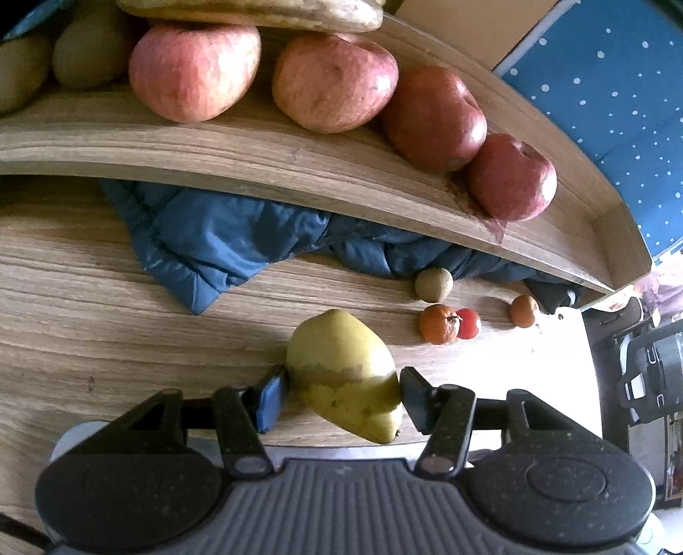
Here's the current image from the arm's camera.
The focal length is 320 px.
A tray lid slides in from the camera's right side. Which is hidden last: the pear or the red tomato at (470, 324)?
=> the pear
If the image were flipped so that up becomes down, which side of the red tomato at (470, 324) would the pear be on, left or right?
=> left
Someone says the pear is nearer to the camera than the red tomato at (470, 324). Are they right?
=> yes
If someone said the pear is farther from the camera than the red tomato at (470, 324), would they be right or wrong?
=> wrong
